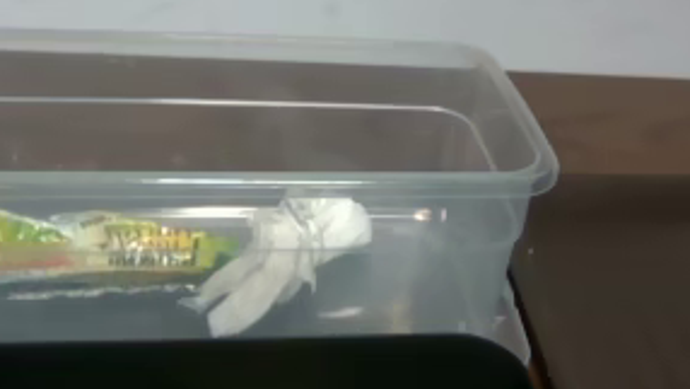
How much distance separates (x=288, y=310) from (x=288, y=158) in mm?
112

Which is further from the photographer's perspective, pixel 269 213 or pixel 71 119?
pixel 71 119

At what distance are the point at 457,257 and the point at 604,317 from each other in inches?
4.27

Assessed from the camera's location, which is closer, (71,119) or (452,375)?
(452,375)

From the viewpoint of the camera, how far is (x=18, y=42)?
36.7 cm

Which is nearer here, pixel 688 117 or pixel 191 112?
pixel 191 112

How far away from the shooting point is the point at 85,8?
576 mm

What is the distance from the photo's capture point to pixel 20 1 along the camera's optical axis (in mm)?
571

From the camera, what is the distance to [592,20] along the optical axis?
0.592 meters

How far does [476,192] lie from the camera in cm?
27.4

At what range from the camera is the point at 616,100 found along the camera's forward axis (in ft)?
1.891

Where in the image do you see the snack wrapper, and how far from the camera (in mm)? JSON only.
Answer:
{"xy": [56, 245], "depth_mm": 276}

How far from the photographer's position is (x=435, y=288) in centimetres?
30.5

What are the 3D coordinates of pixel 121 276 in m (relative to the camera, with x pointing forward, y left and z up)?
(0.286, 0.079, -0.029)

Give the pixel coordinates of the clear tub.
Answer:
[104,64]

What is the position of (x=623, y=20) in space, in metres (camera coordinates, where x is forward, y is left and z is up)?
(0.593, -0.216, 0.135)

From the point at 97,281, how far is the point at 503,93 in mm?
178

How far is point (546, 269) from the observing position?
391mm

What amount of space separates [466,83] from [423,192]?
0.363 feet
